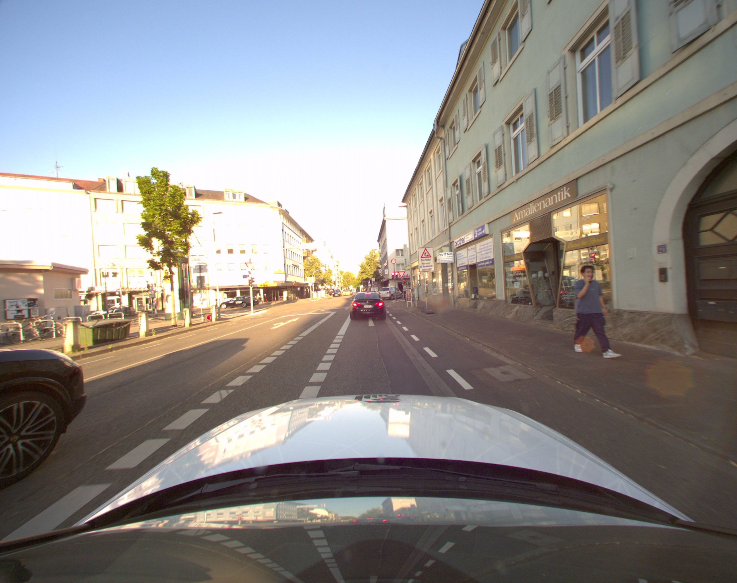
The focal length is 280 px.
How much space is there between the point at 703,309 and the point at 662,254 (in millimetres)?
1069

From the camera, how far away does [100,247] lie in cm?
3751

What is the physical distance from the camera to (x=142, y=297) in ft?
117

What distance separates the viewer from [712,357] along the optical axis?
14.3 ft

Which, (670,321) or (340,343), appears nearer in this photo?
(670,321)

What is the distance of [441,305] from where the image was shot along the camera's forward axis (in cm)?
1922

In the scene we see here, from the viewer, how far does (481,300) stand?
12686 millimetres

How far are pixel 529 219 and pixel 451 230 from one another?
784cm

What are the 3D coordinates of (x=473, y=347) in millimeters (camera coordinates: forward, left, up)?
(6512, -2357, -1348)

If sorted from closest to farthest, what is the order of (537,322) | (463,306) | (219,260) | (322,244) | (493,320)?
(537,322)
(493,320)
(463,306)
(322,244)
(219,260)

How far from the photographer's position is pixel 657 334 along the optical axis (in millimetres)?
5077

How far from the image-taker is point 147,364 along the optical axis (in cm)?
641

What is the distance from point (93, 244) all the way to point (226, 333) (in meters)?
41.3

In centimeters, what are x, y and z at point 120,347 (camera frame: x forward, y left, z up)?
(1005, 922, -207)

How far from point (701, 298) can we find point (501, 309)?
6.19 meters

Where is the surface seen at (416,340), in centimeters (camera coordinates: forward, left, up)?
(812, -128, -146)

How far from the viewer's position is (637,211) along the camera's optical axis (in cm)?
536

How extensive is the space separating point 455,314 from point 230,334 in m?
9.87

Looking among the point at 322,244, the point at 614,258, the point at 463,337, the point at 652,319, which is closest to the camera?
the point at 652,319

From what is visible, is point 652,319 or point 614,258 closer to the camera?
point 652,319

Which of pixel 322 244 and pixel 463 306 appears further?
pixel 322 244

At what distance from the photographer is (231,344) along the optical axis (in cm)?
839

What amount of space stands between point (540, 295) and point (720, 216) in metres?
5.98
